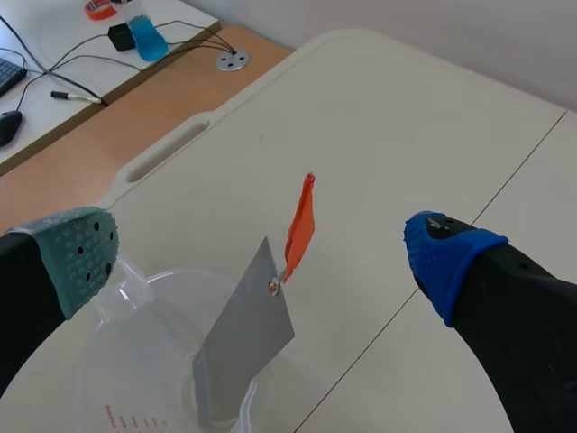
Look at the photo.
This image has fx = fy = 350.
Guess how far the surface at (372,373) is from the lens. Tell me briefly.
Along the camera's viewing axis, the surface at (372,373) is 9.3 inches out.
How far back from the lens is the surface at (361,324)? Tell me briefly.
Looking through the camera, the surface at (361,324) is about 10.0 inches away.
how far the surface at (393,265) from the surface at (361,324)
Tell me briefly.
The distance separating the surface at (393,265) and the surface at (361,324) is roughly 2.0 inches.
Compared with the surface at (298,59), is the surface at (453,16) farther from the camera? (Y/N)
Y
